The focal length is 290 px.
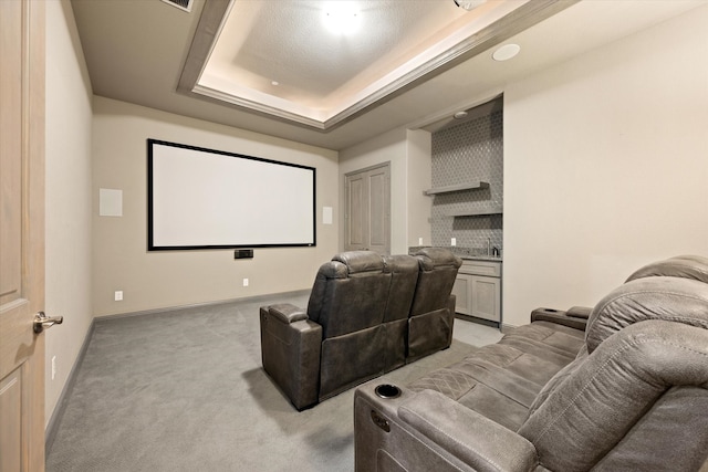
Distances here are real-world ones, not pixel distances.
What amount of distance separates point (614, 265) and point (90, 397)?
4465 millimetres

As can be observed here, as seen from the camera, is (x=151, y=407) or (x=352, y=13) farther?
(x=352, y=13)

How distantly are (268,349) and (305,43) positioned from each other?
10.5ft

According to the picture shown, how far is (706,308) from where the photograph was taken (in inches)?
26.0

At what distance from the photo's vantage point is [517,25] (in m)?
2.47

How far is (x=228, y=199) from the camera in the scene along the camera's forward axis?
4.70 m

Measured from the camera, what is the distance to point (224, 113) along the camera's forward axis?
13.9 feet

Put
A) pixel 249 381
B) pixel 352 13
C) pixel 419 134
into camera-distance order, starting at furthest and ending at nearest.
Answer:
pixel 419 134, pixel 352 13, pixel 249 381

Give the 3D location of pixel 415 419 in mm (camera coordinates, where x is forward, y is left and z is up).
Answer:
(866, -186, -555)

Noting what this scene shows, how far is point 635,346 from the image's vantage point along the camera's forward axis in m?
0.60

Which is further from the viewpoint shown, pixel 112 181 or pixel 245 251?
pixel 245 251

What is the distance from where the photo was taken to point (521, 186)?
334 cm

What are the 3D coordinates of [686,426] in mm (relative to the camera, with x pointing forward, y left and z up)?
(576, -669, -383)

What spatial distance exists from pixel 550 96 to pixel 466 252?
2223mm

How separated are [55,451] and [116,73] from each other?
141 inches

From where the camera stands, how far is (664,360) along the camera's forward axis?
22.1 inches

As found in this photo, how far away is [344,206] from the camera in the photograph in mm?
6004

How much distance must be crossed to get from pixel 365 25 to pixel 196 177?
10.5 feet

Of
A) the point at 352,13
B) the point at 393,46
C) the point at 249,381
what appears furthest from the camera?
the point at 393,46

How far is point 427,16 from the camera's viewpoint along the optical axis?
2.79m

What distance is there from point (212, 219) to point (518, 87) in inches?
181

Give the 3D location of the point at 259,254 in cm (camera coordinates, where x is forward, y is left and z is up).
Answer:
(506, 167, -33)

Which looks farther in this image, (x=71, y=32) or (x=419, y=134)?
(x=419, y=134)
